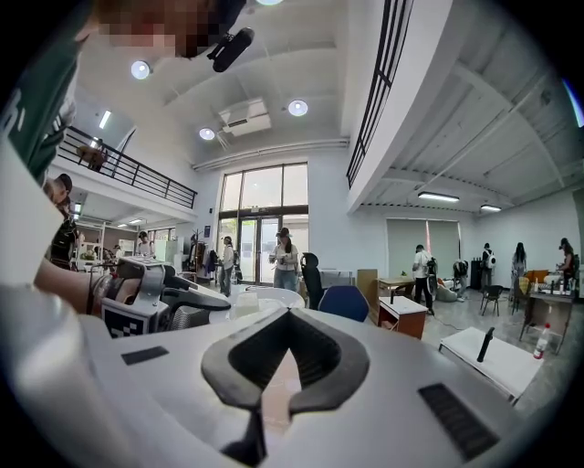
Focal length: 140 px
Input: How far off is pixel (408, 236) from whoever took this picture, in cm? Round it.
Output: 335 cm
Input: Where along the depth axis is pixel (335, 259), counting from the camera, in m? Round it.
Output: 3.70 m
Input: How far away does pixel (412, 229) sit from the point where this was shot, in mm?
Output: 3344 mm
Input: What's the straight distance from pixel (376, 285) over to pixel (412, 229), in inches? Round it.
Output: 80 in
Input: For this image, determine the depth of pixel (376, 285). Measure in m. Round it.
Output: 3.31 m
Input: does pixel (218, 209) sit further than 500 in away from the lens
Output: no
